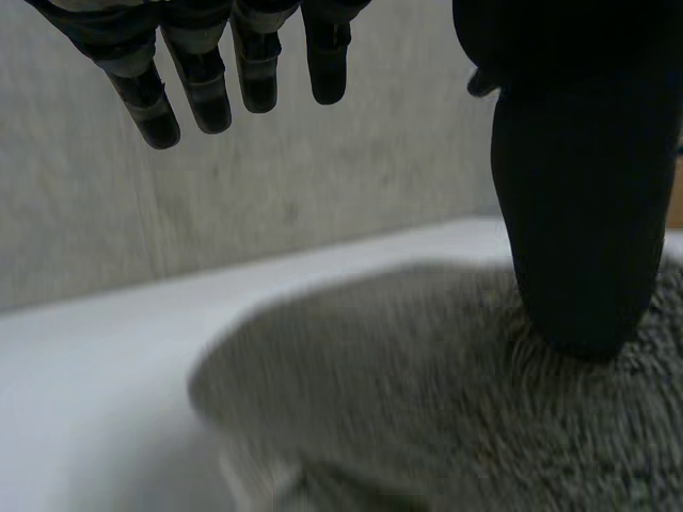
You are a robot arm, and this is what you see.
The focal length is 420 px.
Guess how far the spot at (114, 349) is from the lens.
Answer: 389 millimeters.
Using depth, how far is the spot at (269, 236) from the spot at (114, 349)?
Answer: 322 millimeters.
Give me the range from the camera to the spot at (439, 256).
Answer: 619 millimeters.
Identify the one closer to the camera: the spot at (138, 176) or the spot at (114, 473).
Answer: The spot at (114, 473).
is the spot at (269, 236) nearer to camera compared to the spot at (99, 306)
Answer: No.
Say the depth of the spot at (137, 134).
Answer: 552 millimeters.
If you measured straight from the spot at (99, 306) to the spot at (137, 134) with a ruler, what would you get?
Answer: 229 millimeters.
